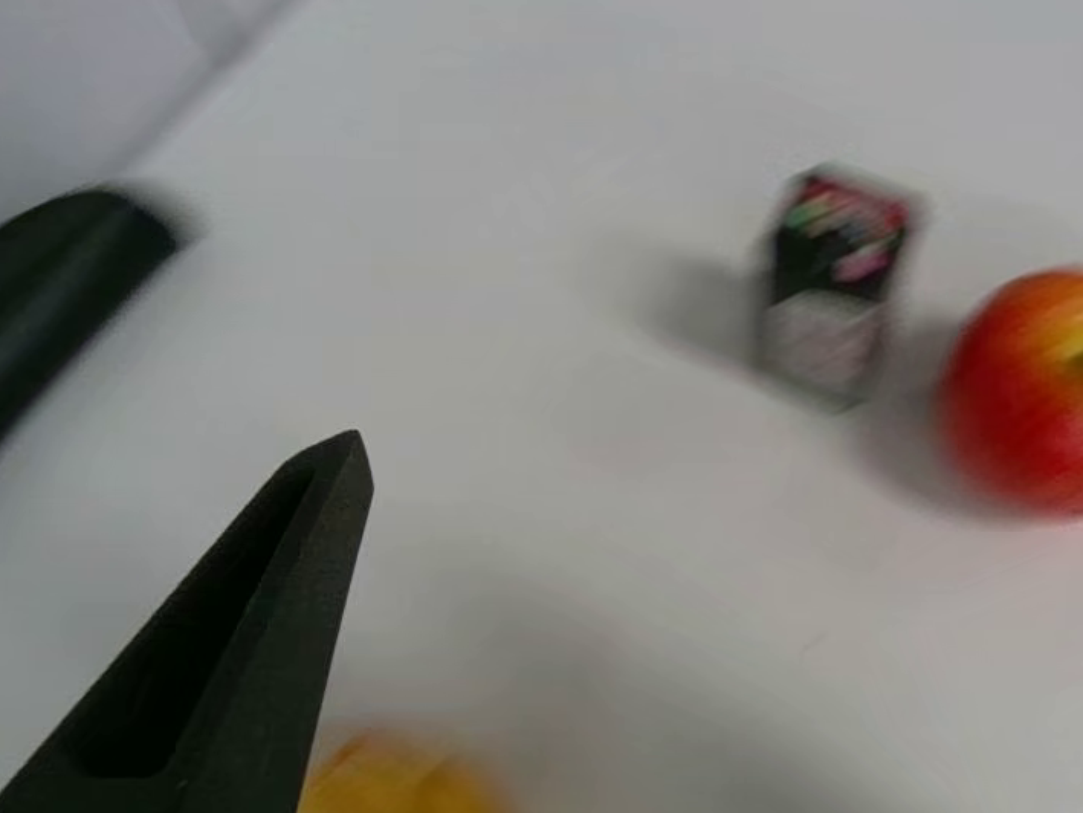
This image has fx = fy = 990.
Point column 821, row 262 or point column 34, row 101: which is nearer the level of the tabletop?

point column 34, row 101

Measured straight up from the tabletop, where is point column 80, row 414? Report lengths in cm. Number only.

0.0

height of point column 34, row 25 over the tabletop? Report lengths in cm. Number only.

6.5

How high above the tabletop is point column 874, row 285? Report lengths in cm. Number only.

8.0

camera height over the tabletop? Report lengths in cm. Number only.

33.4

